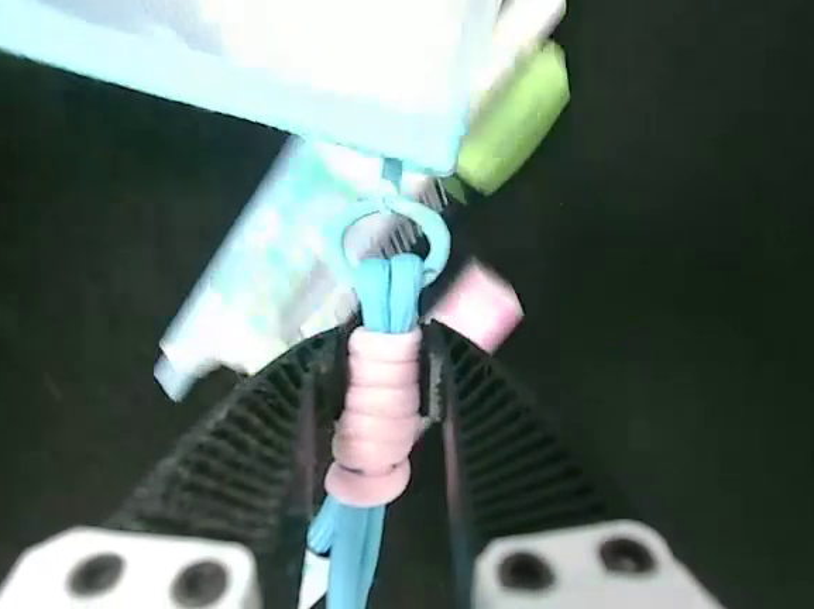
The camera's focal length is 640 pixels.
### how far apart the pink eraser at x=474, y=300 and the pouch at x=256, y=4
10.2cm.

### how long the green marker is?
4.5cm.

